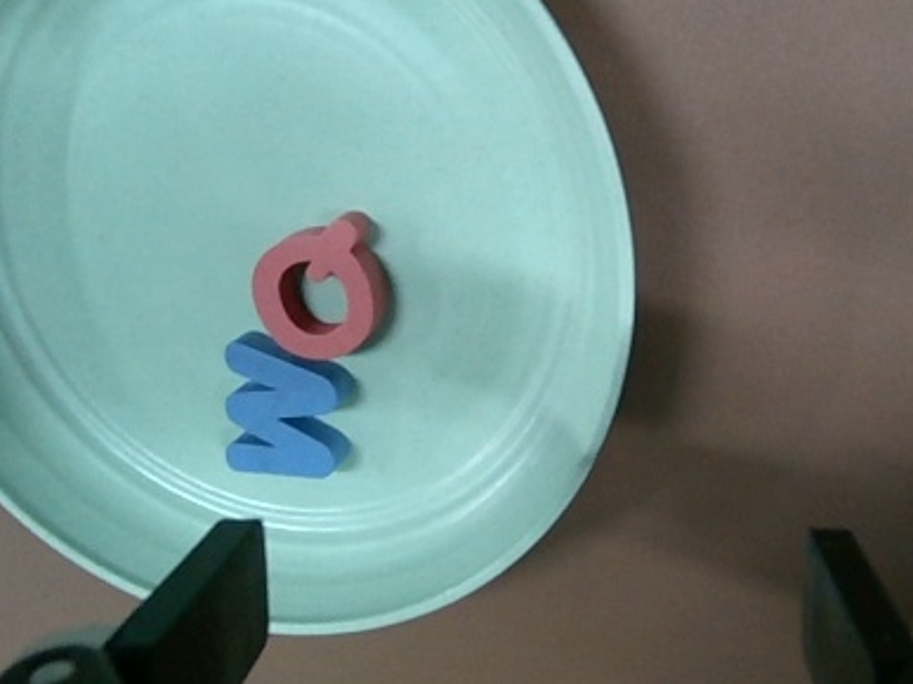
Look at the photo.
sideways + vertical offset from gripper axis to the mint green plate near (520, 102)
left: 6mm, up: 86mm
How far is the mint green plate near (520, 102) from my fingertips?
99mm
